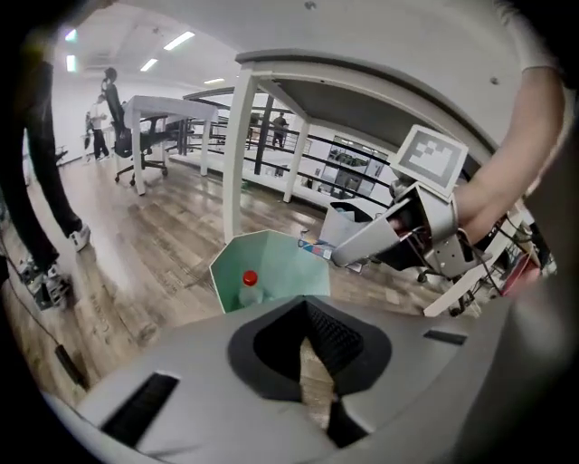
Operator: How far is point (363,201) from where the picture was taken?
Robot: 1.218 meters.
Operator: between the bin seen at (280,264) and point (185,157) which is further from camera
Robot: Point (185,157).
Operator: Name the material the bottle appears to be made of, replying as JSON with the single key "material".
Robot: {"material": "plastic"}
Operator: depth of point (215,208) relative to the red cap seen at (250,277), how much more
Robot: 0.571 meters.
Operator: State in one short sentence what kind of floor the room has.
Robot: The room has a brown wood-look plank floor.
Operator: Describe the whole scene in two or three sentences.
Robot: A wide-angle view from a gripper shows a bright indoor room with a pale green container holding a red-capped bottle in front of the gripper. On the right, a person's arm reaches toward another gripper device with a black-and-white square marker on it, next to a white-legged table. Someone's legs in dark trousers are visible on the left, with desks, an office chair and other people in the background.
